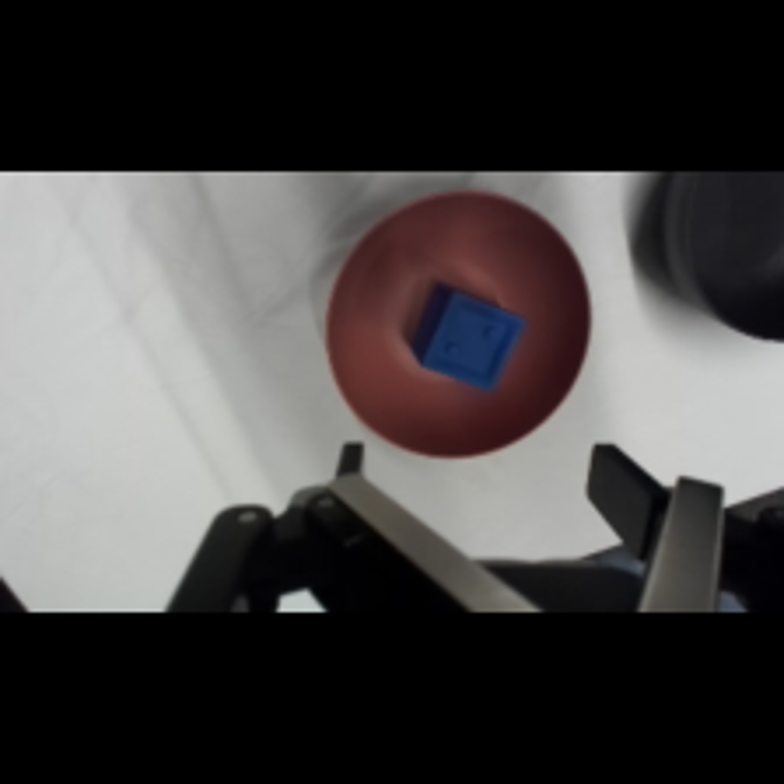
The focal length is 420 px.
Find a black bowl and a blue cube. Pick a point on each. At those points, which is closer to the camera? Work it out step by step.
Black bowl: at (722, 246), depth ≈ 32.4 cm
Blue cube: at (470, 337), depth ≈ 29.2 cm
Compare the depths: 29.2 < 32.4
Answer: blue cube
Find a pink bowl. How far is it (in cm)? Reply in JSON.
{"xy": [376, 358], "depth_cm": 32.9}
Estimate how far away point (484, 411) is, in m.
0.330
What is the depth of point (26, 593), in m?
0.376
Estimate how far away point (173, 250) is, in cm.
30.5
